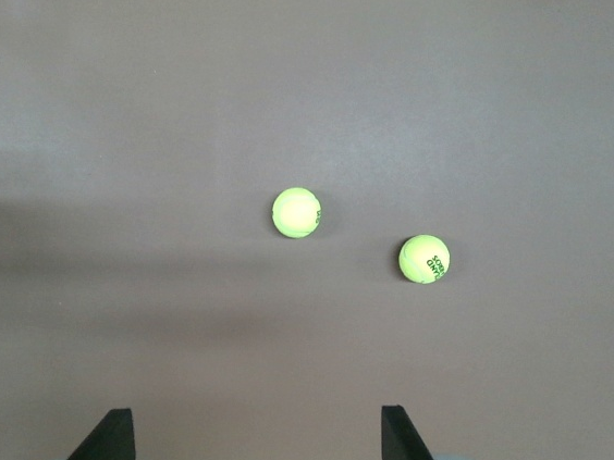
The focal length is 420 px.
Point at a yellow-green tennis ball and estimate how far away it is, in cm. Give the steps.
Location: (296, 207)
Endpoints: (296, 187), (296, 237)
Span in the image = 237 - 187 = 50 px
True span ≈ 6.8 cm
Distance from the camera = focal length × true span / span in the image = 420 × 6.8 / 50 = 57.1 cm
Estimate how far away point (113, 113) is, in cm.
60.8
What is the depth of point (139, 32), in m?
0.589
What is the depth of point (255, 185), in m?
0.615
